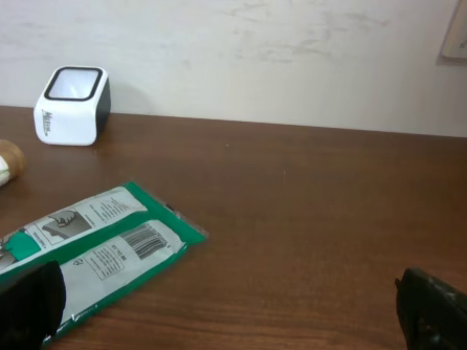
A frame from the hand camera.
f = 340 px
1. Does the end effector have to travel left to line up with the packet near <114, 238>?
yes
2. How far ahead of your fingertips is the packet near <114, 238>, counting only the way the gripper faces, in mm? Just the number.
188
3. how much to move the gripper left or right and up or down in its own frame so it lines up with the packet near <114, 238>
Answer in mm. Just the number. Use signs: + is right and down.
[-103, 129]
